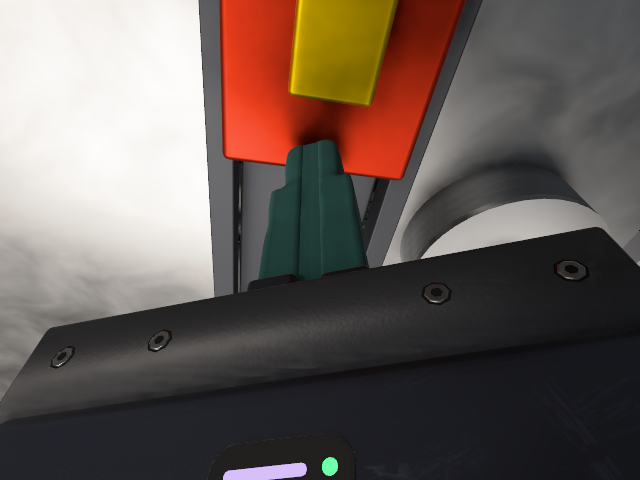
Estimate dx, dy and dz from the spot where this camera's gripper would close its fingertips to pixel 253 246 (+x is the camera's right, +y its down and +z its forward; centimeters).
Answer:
(-3.9, 3.5, 6.7)

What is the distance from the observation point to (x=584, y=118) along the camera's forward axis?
0.181 m

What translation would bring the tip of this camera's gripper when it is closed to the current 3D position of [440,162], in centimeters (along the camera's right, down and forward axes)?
(6.7, -1.1, 4.6)

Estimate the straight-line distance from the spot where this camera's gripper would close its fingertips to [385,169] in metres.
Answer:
0.031

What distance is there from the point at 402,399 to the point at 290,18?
119 millimetres

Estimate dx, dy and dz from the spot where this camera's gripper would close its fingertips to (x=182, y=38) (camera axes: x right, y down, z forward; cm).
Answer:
(-5.7, -5.5, 0.4)

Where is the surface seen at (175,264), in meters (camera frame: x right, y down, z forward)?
(-0.097, 0.016, 0.242)

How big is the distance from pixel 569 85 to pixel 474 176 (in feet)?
0.189

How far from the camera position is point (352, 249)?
0.091 metres

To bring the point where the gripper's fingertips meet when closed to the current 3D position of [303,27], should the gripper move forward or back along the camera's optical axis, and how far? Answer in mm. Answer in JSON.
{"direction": "back", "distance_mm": 40}

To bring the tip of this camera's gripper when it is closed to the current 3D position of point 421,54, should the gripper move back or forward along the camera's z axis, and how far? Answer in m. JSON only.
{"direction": "back", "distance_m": 0.023}

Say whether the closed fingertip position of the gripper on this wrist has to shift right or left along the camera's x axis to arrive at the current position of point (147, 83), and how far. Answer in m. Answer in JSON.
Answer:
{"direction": "left", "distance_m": 0.078}

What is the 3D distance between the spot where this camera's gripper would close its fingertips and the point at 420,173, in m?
0.076

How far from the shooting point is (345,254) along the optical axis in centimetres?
9.0

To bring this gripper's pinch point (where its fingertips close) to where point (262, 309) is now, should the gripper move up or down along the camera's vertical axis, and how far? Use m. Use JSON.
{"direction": "down", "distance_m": 0.044}

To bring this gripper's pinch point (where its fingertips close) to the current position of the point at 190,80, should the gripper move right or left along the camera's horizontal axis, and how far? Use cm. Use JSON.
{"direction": "left", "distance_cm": 5.8}

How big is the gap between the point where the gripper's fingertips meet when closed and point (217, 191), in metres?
0.053

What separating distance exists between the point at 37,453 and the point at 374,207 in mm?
162

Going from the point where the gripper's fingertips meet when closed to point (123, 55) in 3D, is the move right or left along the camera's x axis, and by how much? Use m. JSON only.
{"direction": "left", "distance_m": 0.084}

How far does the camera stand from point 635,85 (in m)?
0.171
